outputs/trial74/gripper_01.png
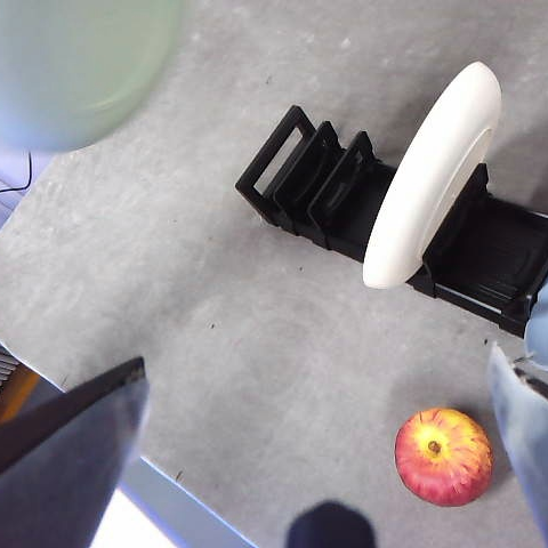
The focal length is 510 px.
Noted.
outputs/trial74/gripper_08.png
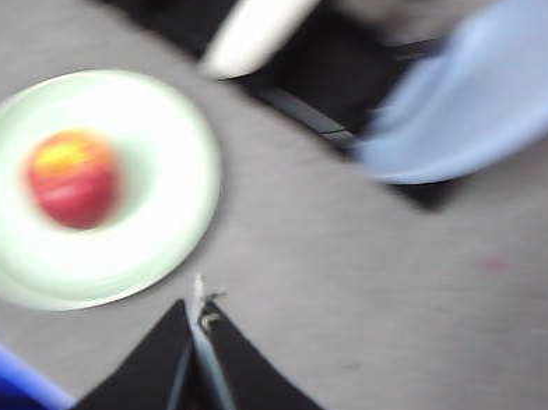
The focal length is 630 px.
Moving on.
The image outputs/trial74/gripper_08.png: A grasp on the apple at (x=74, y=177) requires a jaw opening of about 6.7 cm.
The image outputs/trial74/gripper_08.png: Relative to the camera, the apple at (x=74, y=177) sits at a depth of 44.3 cm.
